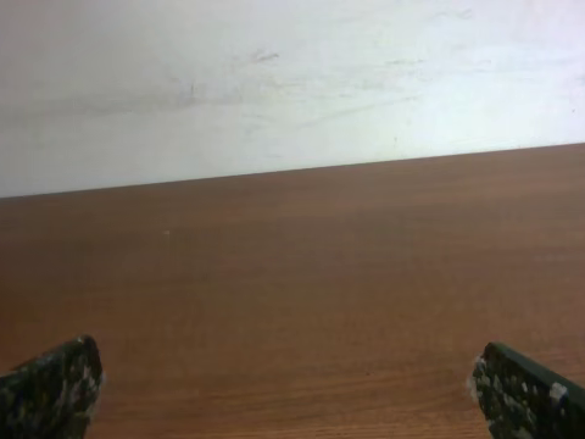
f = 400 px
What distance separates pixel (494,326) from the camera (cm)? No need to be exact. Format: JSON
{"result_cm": 31}
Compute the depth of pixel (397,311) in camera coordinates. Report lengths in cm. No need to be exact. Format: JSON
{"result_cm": 34}
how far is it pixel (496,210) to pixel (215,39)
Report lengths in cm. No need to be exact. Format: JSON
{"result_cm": 42}
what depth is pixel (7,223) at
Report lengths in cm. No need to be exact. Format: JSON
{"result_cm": 56}
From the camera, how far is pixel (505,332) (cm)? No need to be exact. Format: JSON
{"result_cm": 31}
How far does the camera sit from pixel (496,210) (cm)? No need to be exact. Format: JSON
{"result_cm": 46}
